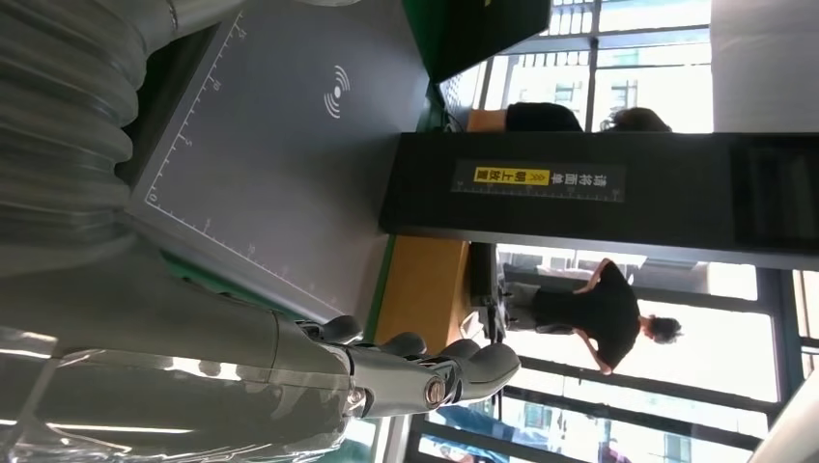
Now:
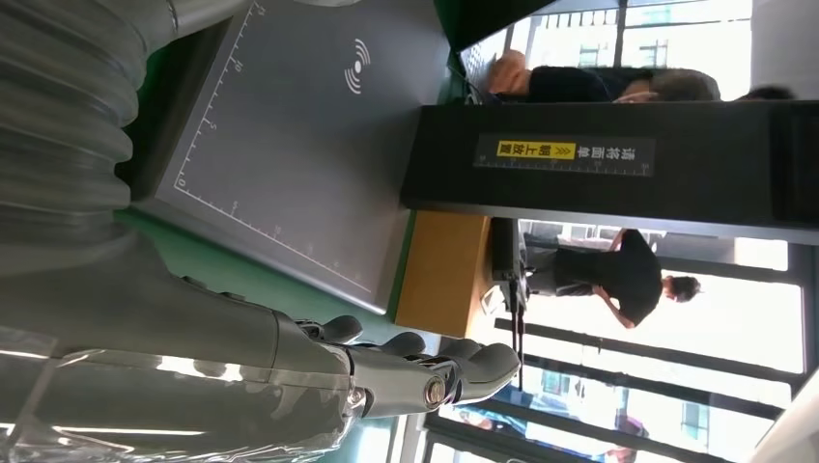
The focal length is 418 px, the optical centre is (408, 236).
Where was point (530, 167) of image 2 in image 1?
[506, 192]
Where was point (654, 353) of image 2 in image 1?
[634, 383]
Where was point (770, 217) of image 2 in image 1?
[733, 242]
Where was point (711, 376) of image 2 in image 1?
[691, 407]
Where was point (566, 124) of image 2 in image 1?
[540, 152]
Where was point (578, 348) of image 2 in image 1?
[559, 379]
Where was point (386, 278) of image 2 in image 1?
[364, 303]
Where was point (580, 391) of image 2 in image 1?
[562, 424]
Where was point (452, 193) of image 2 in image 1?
[430, 218]
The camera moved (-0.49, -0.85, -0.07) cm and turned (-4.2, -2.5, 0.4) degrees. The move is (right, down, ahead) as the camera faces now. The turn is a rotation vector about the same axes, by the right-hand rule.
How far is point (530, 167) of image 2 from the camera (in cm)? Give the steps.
Match in image 1: (506, 192)
Lens distortion: small
Without the rotation = (506, 192) rotated by (4.2, 2.5, -0.4) degrees = (526, 159)
Parallax in y = 159 − 167 = -8 px, too small to triangulate
Depth ≈ 52.1 cm
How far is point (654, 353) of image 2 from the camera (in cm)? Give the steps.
Match in image 1: (634, 383)
Lens distortion: small
Without the rotation = (634, 383) rotated by (4.2, 2.5, -0.4) degrees = (654, 351)
Parallax in y = 351 − 353 = -2 px, too small to triangulate
Depth ≈ 289.4 cm
